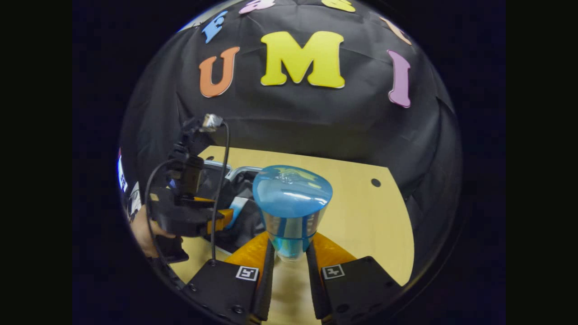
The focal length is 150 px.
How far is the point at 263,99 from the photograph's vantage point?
0.619 m

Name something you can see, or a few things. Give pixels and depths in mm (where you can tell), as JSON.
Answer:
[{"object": "open suitcase", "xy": [244, 174], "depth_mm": 539}, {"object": "worktop", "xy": [361, 216], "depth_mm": 437}, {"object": "cable", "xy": [217, 197]}, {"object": "broad blue cap", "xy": [291, 205], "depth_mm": 66}, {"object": "tube", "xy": [238, 205]}]

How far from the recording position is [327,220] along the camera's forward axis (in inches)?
17.19

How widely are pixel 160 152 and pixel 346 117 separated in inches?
43.47

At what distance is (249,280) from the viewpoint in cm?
6.1

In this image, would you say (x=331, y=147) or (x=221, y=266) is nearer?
(x=221, y=266)

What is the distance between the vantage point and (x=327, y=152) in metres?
0.738

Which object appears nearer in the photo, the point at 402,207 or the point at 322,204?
the point at 322,204

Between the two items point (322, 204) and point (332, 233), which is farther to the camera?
point (332, 233)

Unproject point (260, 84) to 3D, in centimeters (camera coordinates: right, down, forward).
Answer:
(-12.0, -49.0, 57.1)

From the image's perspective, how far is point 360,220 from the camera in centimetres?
42.6

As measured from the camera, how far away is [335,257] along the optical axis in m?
0.090

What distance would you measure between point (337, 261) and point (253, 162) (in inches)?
25.94

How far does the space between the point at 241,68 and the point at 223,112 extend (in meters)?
0.298

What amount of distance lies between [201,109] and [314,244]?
959mm

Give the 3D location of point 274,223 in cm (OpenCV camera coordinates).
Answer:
(-0.6, 2.8, 7.2)

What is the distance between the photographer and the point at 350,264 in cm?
7.1
